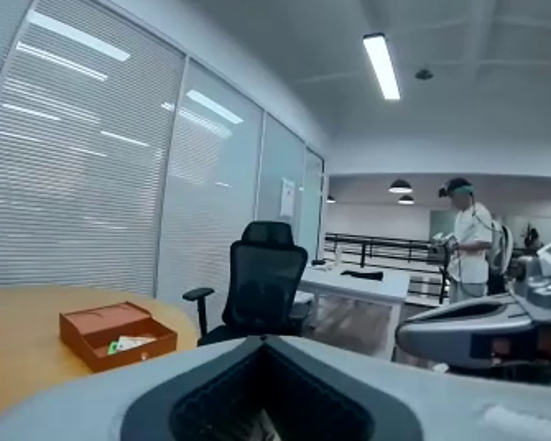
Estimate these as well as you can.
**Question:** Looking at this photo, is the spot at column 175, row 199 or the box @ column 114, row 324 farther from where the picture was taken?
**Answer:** the spot at column 175, row 199

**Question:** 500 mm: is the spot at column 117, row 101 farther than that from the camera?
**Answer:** yep

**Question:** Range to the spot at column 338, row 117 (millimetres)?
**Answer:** 4237 mm

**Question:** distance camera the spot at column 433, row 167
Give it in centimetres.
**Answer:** 341.7 cm

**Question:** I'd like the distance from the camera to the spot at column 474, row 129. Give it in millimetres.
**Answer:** 3137 mm

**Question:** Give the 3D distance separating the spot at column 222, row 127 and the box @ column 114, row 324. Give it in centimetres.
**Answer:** 183.4 cm

